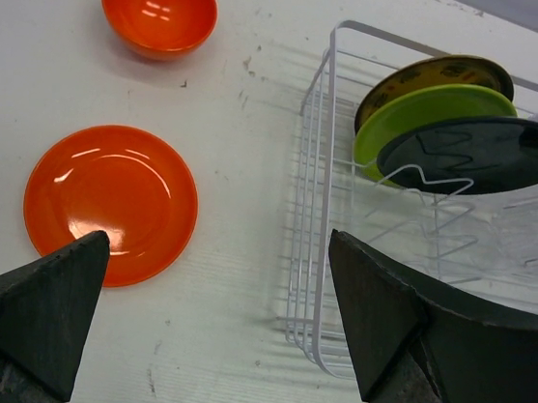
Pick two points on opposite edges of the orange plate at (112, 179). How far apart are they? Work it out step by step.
True size ≈ 15.1 cm
Opposite edges: (36, 165), (188, 240)
Size in pixels = sqrt((188 - 36)^2 + (240 - 165)^2) = 169 px
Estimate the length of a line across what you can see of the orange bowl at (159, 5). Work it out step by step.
True size ≈ 11.1 cm
Opposite edges: (104, 9), (216, 9)
Size in pixels = 216 - 104 = 112 px
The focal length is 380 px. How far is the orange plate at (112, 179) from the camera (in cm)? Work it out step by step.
Depth = focal length * true size / size in pixels = 380 * 15.1 / 169 = 34.0 cm
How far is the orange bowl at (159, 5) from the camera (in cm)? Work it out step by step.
Depth = focal length * true size / size in pixels = 380 * 11.1 / 112 = 37.7 cm
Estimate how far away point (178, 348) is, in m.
0.338
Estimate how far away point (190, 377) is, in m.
0.334
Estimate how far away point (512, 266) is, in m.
0.465
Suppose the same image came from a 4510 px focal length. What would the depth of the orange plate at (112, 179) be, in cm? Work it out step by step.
Depth = focal length * true size / size in pixels = 4510 * 15.1 / 169 = 403.0 cm
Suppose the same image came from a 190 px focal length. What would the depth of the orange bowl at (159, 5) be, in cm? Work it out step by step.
Depth = focal length * true size / size in pixels = 190 * 11.1 / 112 = 18.8 cm
